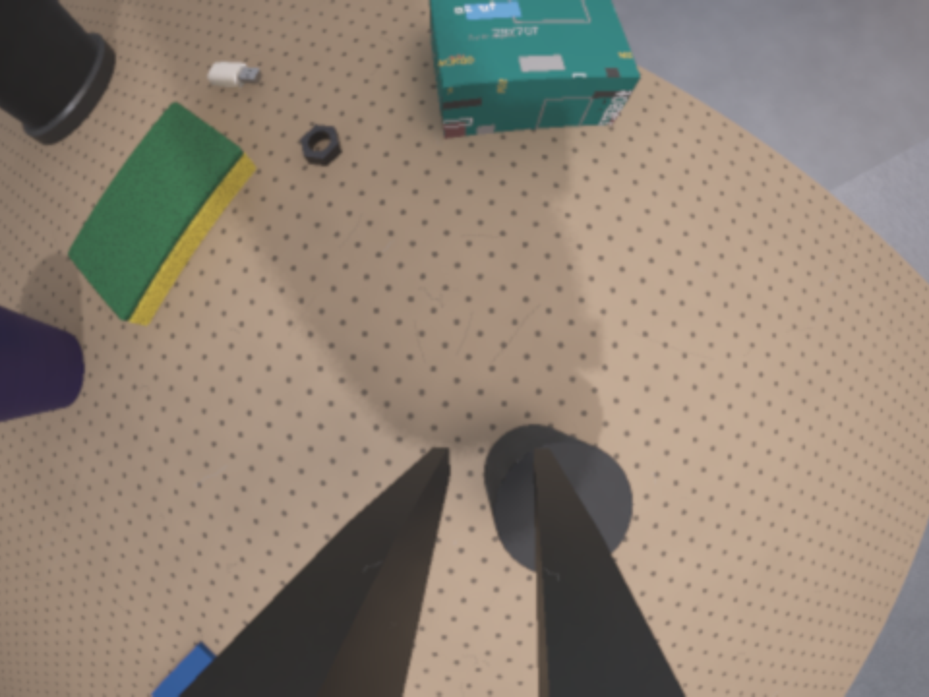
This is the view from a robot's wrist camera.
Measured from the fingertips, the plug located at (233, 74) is 0.254 meters away.
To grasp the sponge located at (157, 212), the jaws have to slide left.
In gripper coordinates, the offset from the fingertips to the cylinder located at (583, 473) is 0.029 meters to the right, 0.008 meters down and 0.007 meters forward.
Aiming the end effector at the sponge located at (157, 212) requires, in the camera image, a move up.
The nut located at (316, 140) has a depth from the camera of 0.214 meters.
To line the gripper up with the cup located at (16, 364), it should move 0.229 meters to the left and 0.029 meters up.
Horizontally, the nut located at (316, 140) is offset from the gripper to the left.
